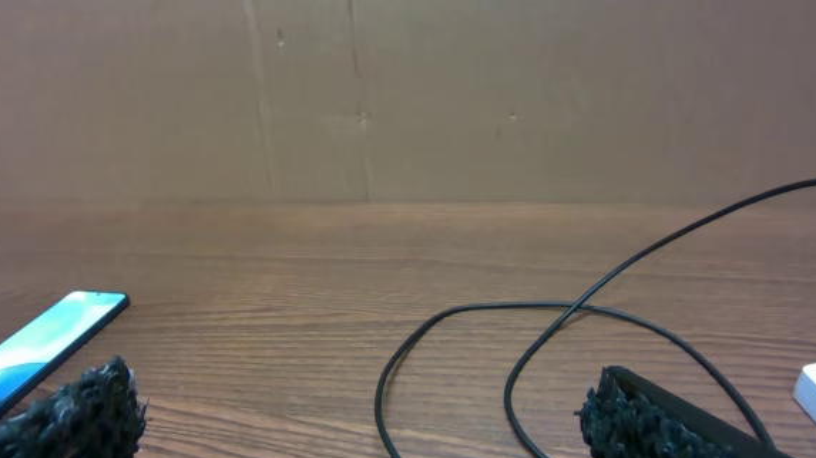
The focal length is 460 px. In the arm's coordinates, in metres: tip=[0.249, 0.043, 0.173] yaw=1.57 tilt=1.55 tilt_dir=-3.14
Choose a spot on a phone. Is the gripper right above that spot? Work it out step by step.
Phone: at (14, 367)
Going straight down, the gripper lands: below the image
Error right in the image: about -0.320 m
Error up in the image: about 0.218 m
Image right, in the arm's axes = (cos(yaw), sin(yaw)) = (cos(1.57), sin(1.57)) = (0.001, 1.000)
Image up, in the arm's axes = (-sin(yaw), cos(yaw)) = (-1.000, 0.001)
Move = error right * image right + error up * image up = -0.320 * (0.001, 1.000) + 0.218 * (-1.000, 0.001) = (-0.218, -0.320) m
Target = tip + move = (0.249, 0.043) + (-0.218, -0.320) = (0.031, -0.277) m
Distance to move = sqrt((-0.218)^2 + (-0.320)^2) = 0.387 m
Lined up (within 0.02 m)? 0.387 >= 0.02, so no
